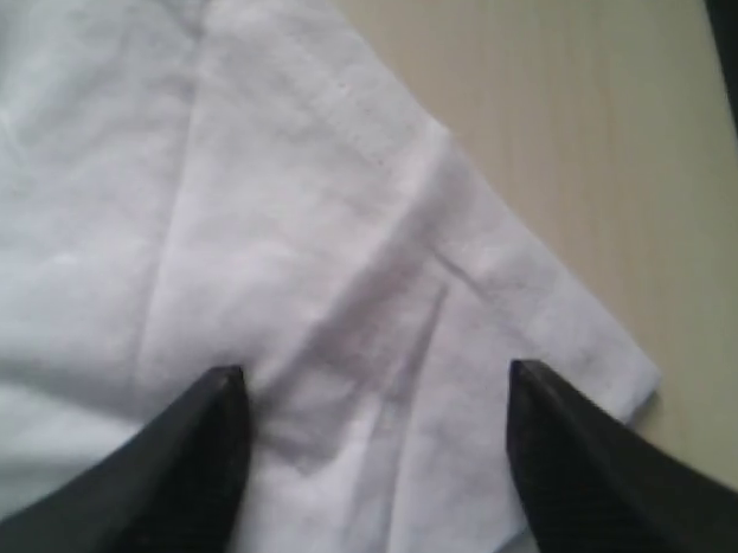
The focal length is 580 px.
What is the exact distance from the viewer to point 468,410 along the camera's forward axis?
0.132 m

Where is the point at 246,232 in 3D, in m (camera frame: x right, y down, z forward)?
(-0.027, -0.010, 0.128)

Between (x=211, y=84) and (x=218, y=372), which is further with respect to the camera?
(x=211, y=84)

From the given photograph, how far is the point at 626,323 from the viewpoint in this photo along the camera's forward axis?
0.468 ft

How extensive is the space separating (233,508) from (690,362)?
11.2cm

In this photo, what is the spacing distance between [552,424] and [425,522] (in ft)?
0.157

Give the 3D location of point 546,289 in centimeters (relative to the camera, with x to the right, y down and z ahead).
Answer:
(4.2, 0.3, 13.9)

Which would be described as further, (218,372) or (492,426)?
(492,426)

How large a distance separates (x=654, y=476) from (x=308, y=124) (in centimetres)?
9.9

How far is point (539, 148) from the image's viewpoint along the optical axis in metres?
0.144

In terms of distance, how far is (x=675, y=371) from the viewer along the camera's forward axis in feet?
0.476

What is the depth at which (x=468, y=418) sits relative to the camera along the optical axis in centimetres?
13.2

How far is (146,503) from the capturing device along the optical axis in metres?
0.072

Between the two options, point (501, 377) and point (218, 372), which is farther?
point (501, 377)

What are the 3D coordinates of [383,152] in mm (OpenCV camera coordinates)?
(3, -29, 136)

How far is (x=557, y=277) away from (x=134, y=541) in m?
0.106

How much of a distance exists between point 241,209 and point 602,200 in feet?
0.288

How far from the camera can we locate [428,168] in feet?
0.447

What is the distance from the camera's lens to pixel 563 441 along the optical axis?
0.091 m

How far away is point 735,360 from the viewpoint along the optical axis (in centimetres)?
14.7

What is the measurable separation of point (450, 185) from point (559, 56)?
0.151 ft
